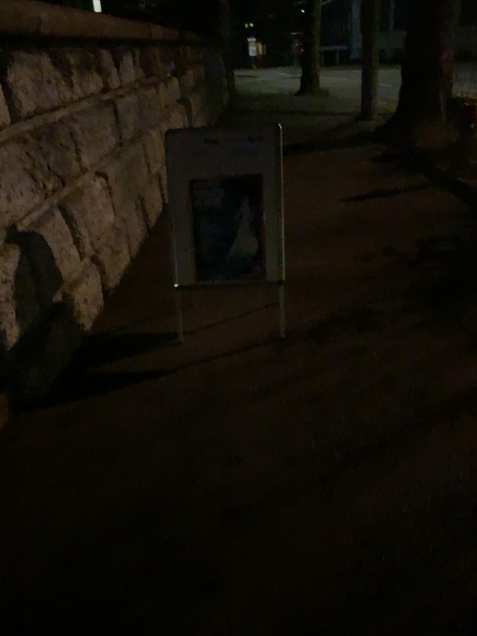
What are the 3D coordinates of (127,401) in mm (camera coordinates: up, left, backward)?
(-410, 545, -2774)

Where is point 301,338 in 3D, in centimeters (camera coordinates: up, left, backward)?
(-12, -37, -331)

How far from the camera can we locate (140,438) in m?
2.46

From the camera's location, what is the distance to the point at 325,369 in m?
2.95

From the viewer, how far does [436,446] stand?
7.45 feet

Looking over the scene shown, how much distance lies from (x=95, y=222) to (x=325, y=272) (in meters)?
1.73

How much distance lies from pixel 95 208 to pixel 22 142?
3.63 feet

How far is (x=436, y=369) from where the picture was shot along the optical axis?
285cm

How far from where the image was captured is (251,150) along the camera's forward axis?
10.3 feet

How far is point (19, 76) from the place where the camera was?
2.98 metres

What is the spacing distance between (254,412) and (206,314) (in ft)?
3.99

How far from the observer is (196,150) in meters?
3.15

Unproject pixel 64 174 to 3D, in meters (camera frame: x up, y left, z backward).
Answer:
(0.86, 1.04, -3.39)

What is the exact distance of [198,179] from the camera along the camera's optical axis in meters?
3.15

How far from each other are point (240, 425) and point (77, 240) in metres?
1.72

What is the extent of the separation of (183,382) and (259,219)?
1.00 meters

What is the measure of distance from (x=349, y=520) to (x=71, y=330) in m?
1.95

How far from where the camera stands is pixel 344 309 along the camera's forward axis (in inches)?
144
